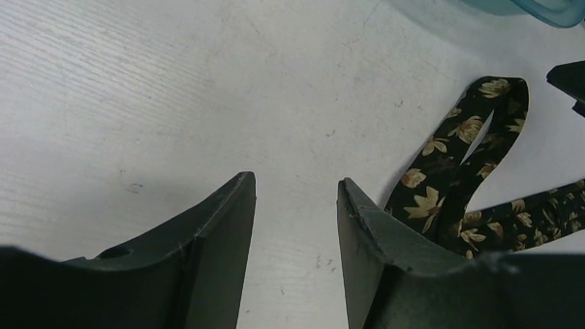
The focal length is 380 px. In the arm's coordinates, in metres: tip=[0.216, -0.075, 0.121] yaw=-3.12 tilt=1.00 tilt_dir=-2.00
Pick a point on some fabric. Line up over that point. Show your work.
Fabric: pixel (431, 197)
Spot straight below the gripper: (203, 162)
Error right in the image ≈ 0.194 m
Error up in the image ≈ -0.036 m
Image right, in the arm's axes = (cos(yaw), sin(yaw)) = (cos(-3.12), sin(-3.12)) = (-1.000, -0.022)
Image up, in the arm's axes = (-sin(yaw), cos(yaw)) = (0.022, -1.000)
Move = error right × image right + error up × image up = 0.194 × (-1.000, -0.022) + (-0.036) × (0.022, -1.000) = (-0.195, 0.032) m
Target = tip + move = (0.216, -0.075) + (-0.195, 0.032) = (0.021, -0.043) m
Length of the move = √((-0.195)² + 0.032²) = 0.198 m
Lined up already (within 0.02 m)? 0.198 ≥ 0.02, so no
